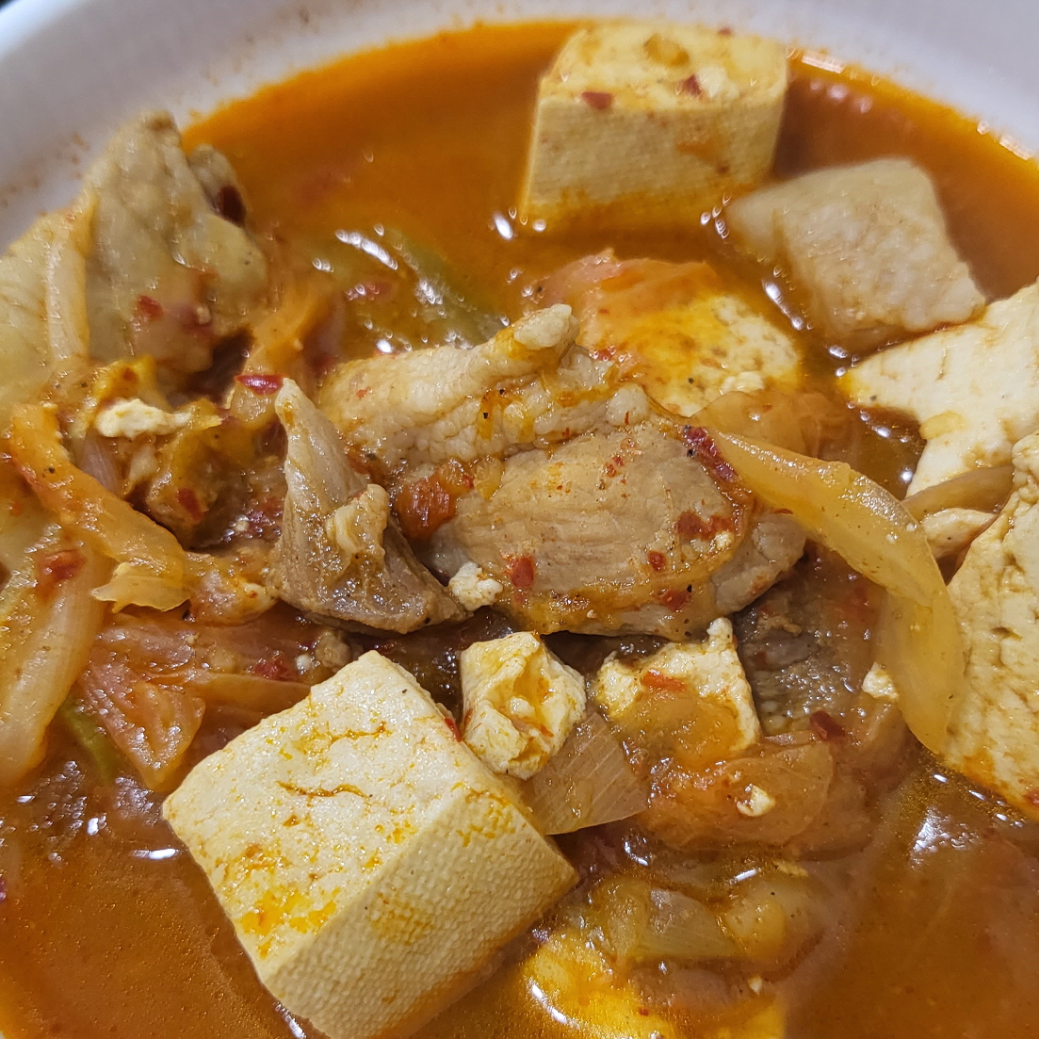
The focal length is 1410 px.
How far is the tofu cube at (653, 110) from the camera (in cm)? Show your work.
Edge pixels: (533, 122), (781, 122)
Real span ≈ 4.1 cm
Span in pixels = 781 − 533 = 248 px
Distance from the camera = focal length × real span ÷ span in pixels = 1410 × 4.1 ÷ 248 = 23.3 cm
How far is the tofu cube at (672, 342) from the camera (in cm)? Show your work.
Edge pixels: (604, 251), (793, 390)
Real span ≈ 3.6 cm
Span in pixels = √((793 − 604)² + (390 − 251)²) = 235 px
Distance from the camera = focal length × real span ÷ span in pixels = 1410 × 3.6 ÷ 235 = 21.6 cm
